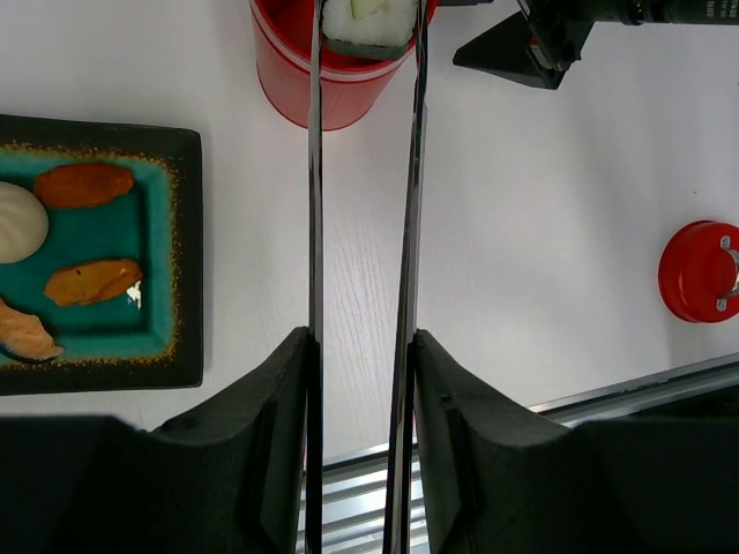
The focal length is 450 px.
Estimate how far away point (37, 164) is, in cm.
33.0
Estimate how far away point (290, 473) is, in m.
0.097
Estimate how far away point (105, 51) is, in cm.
34.4
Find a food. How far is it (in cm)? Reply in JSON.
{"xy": [94, 282], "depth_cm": 33.9}
